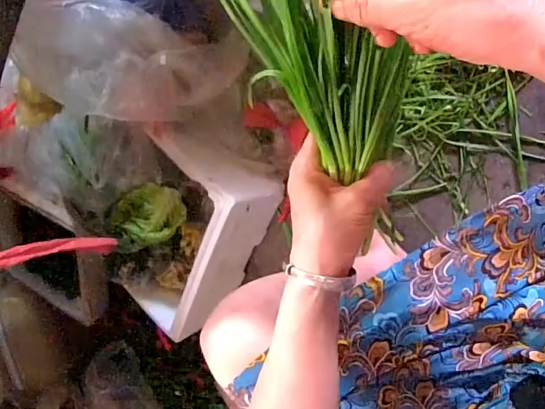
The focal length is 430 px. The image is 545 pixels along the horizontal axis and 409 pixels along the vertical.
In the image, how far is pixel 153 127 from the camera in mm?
797

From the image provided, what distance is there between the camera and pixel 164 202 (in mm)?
821

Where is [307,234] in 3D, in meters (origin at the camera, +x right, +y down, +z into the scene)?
(0.025, 0.022, 0.312)

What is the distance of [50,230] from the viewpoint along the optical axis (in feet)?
4.931

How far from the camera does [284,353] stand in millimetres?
331

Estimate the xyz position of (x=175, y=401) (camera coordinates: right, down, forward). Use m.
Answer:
(-0.307, 0.552, 1.110)

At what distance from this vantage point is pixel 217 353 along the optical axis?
40.6 cm

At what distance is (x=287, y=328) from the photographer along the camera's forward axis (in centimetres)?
32.7

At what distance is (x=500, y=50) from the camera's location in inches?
6.38

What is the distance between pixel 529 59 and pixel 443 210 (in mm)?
597

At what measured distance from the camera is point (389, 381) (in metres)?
0.384

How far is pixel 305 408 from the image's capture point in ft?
1.065

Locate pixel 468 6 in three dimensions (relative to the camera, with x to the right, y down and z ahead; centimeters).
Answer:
(8.3, -8.9, 15.9)
